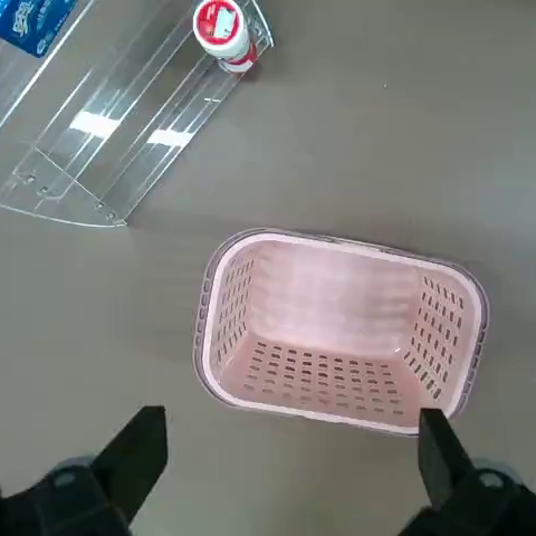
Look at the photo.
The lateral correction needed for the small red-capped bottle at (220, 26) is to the left.
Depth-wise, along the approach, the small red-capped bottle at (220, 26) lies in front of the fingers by 0.325 metres.
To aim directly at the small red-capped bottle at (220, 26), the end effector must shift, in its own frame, up.
